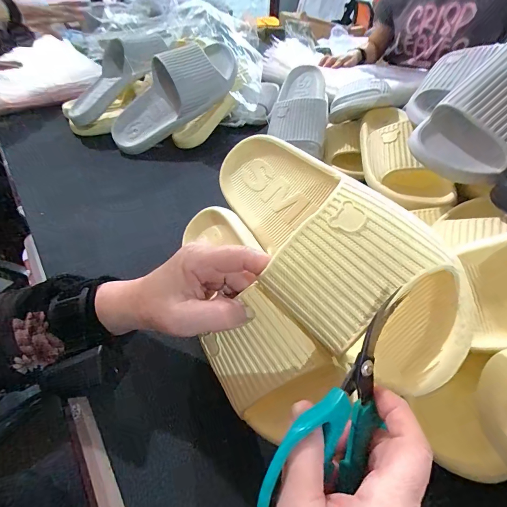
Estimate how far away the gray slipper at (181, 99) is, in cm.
57.7
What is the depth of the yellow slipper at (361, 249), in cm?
23.8
